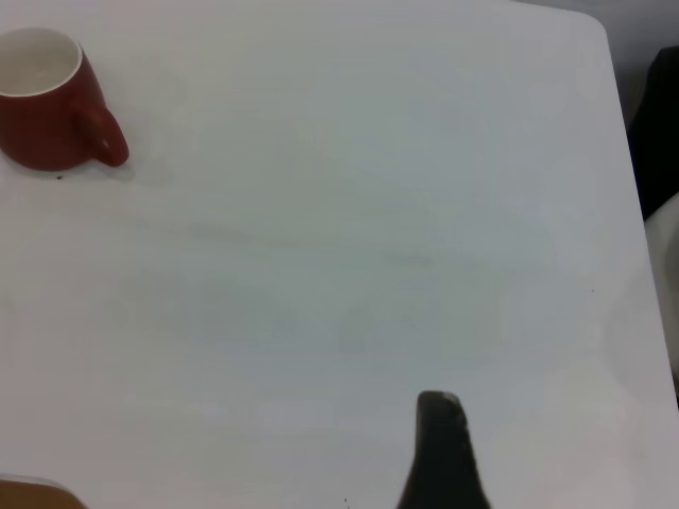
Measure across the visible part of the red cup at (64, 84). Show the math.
True size ≈ 11.0 cm
Edge pixels: (64, 34), (64, 170)
Apparent size = 170 - 34 = 136 px
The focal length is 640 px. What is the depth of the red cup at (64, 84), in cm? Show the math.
Distance = focal length · true size / apparent size = 640 · 11.0 / 136 = 51.8 cm
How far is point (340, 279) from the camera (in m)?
0.531
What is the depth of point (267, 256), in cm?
53.7
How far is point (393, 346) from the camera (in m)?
0.504
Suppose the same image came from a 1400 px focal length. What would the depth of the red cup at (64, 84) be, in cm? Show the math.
Distance = focal length · true size / apparent size = 1400 · 11.0 / 136 = 113.2 cm
